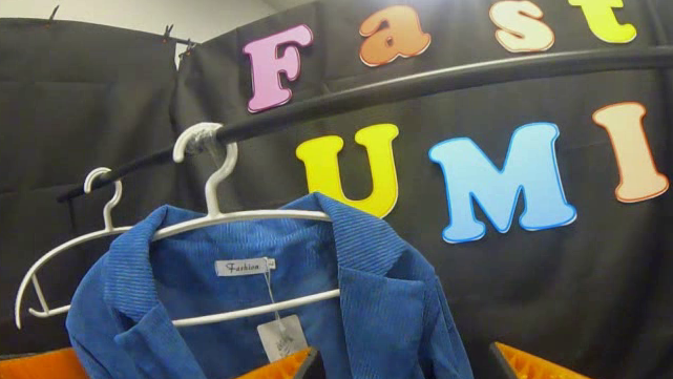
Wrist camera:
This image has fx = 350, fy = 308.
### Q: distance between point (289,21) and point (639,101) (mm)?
1245 millimeters

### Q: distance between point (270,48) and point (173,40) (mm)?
618 millimeters

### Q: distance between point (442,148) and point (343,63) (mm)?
471 millimeters

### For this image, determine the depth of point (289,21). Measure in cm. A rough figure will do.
115 centimeters

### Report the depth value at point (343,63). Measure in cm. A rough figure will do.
104 centimeters

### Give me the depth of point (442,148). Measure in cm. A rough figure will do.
87 centimeters

